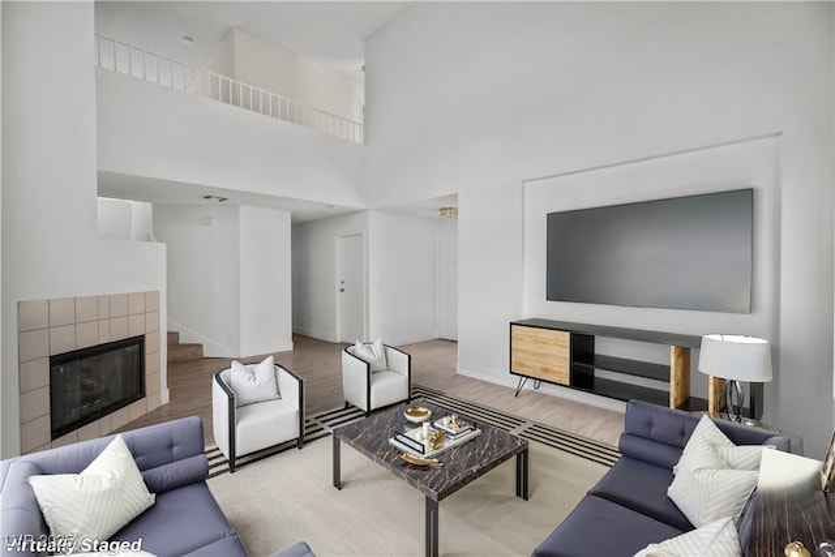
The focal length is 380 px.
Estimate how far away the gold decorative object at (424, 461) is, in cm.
209.0
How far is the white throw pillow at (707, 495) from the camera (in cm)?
148.9
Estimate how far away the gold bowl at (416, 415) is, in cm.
263.0
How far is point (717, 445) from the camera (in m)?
1.697
